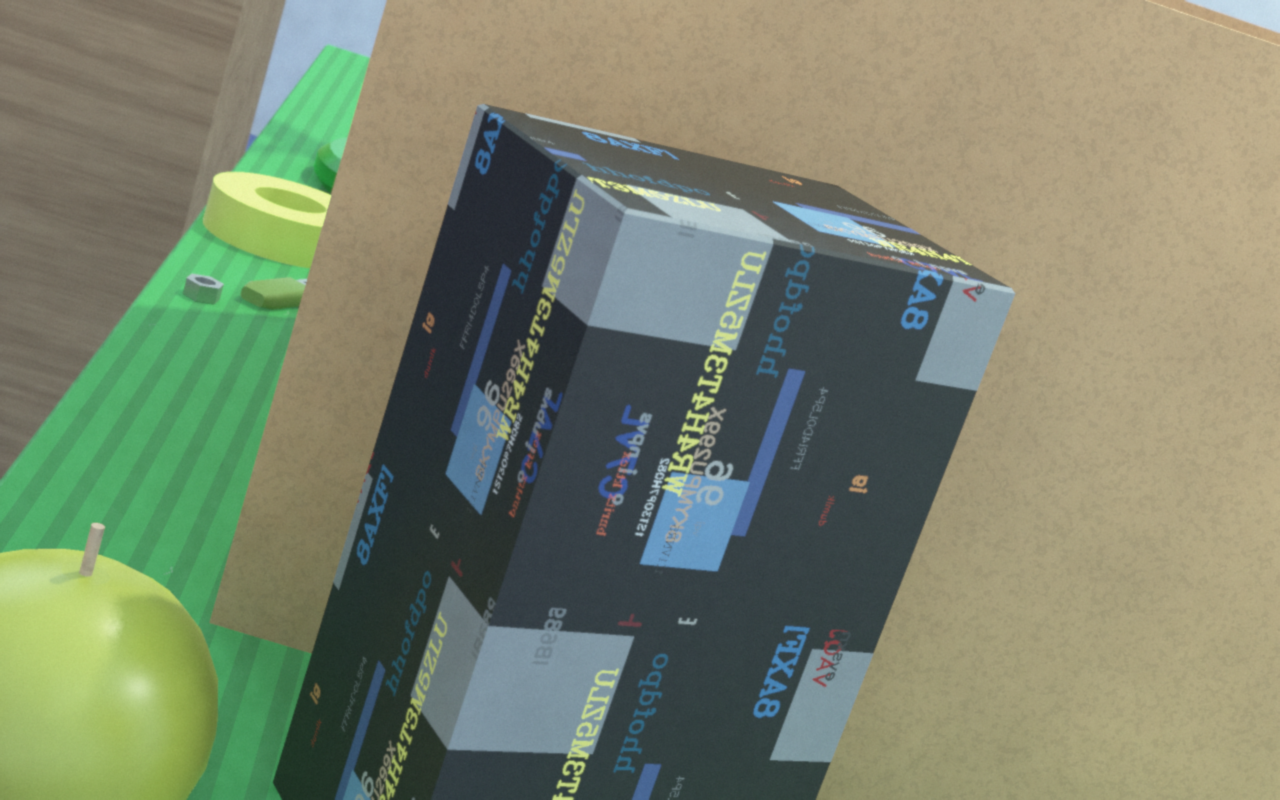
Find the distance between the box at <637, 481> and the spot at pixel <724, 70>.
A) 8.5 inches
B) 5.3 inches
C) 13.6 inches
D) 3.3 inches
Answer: B
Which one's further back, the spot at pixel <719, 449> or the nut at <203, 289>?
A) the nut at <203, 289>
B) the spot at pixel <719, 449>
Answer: A
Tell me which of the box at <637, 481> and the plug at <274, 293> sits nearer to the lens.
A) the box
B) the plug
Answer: A
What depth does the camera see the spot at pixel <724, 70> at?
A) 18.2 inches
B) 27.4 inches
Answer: A
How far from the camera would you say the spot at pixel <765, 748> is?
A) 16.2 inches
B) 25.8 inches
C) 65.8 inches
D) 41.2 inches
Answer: A
